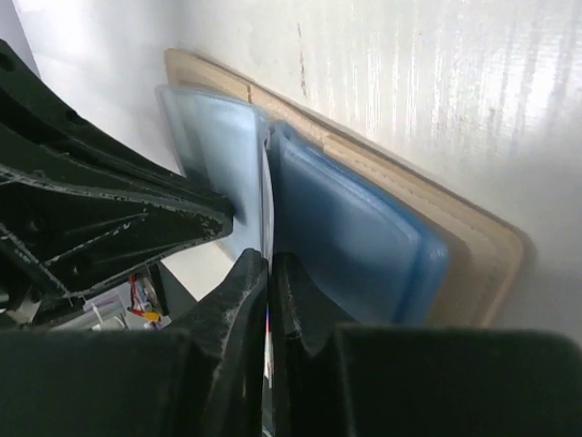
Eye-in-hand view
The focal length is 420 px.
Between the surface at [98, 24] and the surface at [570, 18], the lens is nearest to the surface at [570, 18].
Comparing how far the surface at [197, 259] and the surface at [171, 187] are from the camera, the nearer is the surface at [171, 187].
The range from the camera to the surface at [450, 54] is 86 mm.
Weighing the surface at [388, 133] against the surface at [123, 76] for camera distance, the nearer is the surface at [388, 133].
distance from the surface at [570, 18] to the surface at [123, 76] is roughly 254 mm
